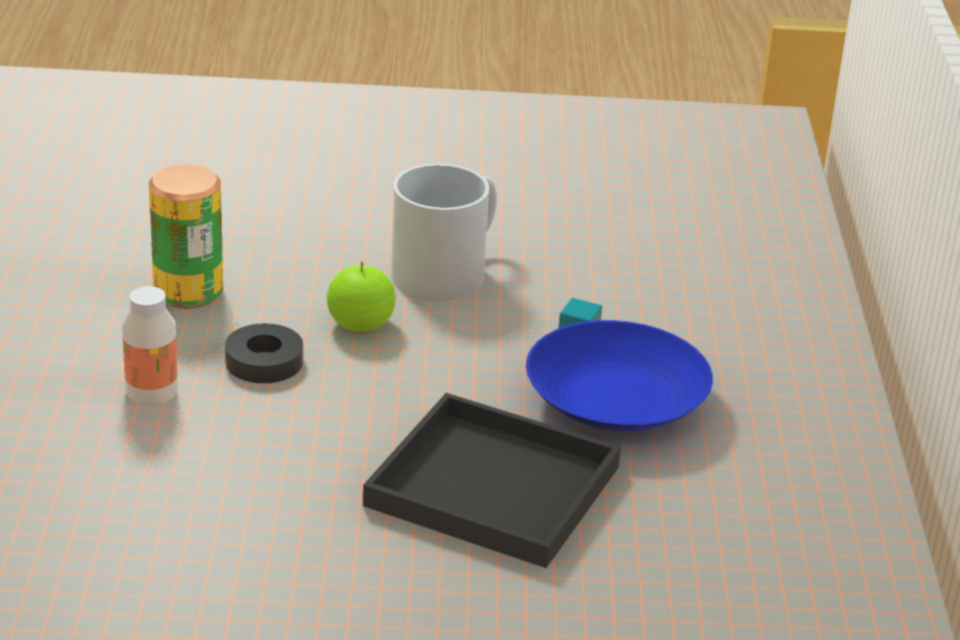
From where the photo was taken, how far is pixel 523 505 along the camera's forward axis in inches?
64.31

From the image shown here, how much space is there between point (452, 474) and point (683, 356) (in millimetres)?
264

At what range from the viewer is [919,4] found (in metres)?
1.904

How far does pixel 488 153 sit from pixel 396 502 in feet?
2.134

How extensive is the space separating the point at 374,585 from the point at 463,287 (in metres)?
0.435

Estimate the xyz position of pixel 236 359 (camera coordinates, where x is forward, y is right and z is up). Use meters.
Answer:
(1.765, -0.216, -0.035)

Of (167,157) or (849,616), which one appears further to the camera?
(167,157)

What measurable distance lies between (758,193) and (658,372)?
0.389 metres

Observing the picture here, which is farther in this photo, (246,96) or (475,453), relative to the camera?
(246,96)

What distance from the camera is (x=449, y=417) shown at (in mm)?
1734

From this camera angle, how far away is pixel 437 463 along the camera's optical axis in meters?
1.676

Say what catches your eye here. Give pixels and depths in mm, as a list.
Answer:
- tray (493, 479): 1661 mm
- bowl (619, 374): 1803 mm

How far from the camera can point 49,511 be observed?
1.601 metres

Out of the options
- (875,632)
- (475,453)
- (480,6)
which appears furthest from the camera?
(480,6)

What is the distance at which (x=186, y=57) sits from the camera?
402.0 cm

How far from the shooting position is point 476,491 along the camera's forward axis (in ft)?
5.401

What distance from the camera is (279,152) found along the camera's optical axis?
7.027 ft

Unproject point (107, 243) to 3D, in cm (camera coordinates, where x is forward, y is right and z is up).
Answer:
(196.2, -36.7, 7.5)
